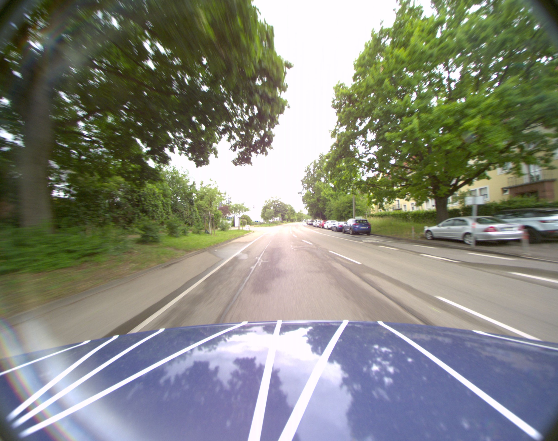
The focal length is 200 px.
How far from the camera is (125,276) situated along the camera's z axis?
5.73 meters

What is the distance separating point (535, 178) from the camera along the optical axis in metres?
19.0

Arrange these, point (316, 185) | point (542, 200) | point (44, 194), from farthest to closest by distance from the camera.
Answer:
point (316, 185), point (542, 200), point (44, 194)

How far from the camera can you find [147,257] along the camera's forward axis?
7.74 meters

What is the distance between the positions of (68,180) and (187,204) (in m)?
12.0

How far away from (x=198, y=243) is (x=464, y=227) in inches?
587

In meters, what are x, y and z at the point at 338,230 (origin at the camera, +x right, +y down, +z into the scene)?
(7.34, 0.96, 24.76)

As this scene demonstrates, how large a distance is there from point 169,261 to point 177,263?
0.28 meters

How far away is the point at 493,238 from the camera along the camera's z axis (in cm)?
869

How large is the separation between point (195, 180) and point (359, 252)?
75.8ft

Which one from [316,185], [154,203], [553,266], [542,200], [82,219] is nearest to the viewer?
[553,266]

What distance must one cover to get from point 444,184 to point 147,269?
2121 cm

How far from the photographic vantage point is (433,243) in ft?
39.7

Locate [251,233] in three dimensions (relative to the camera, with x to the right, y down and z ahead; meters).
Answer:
(-3.75, 1.41, 26.13)

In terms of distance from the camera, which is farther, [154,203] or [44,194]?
[154,203]

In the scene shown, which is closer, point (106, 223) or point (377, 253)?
point (377, 253)

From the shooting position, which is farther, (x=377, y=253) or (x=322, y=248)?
(x=322, y=248)

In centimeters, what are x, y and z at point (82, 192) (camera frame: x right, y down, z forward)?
(-1165, -180, 1155)

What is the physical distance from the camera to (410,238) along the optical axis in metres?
14.4

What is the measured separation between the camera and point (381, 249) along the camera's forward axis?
36.8ft

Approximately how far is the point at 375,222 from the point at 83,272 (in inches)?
1165

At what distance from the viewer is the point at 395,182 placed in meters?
21.2

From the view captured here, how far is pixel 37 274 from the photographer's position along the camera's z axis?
14.6 ft
